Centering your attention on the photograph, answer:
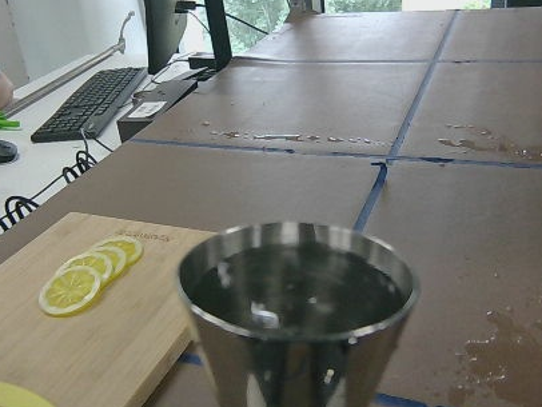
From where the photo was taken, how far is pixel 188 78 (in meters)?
1.38

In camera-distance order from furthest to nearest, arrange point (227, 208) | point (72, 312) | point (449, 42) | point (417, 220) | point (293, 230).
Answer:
point (449, 42)
point (227, 208)
point (417, 220)
point (72, 312)
point (293, 230)

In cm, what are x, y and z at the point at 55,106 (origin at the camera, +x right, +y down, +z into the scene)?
(-50.9, -23.0, 143.4)

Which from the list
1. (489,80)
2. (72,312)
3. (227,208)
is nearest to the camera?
(72,312)

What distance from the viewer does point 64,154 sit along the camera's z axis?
1173 mm

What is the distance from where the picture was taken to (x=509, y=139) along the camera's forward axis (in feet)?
2.62

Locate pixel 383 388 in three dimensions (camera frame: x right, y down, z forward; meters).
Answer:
(0.081, 0.133, 0.461)

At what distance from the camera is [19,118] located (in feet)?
4.55

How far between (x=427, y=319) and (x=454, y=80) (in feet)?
1.97

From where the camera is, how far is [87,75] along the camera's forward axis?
1.64 metres

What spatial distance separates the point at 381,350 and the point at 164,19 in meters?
1.06

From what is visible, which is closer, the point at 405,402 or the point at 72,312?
the point at 405,402

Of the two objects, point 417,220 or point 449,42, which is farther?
point 449,42

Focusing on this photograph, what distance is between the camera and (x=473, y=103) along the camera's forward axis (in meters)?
0.92

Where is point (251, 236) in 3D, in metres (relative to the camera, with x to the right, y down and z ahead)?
(-0.007, 0.012, 0.218)

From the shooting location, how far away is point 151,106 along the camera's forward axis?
1.17 metres

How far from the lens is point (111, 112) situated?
1.30 m

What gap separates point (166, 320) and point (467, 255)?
0.28m

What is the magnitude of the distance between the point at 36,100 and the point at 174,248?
1042 mm

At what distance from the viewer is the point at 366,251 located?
0.21 m

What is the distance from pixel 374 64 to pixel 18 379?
2.801 feet

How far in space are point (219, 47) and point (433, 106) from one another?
0.57 meters

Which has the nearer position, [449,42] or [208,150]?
[208,150]
